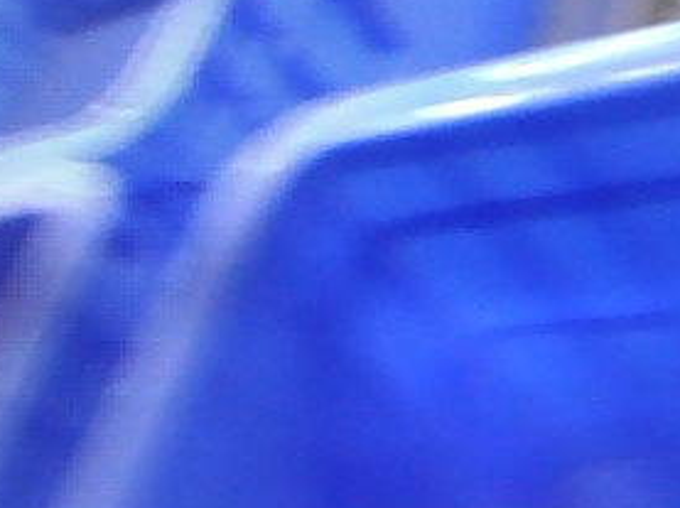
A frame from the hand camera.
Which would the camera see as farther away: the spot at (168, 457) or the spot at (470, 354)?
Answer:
The spot at (470, 354)
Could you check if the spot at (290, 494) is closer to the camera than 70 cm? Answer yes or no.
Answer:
Yes
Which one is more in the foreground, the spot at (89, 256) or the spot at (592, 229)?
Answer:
The spot at (592, 229)
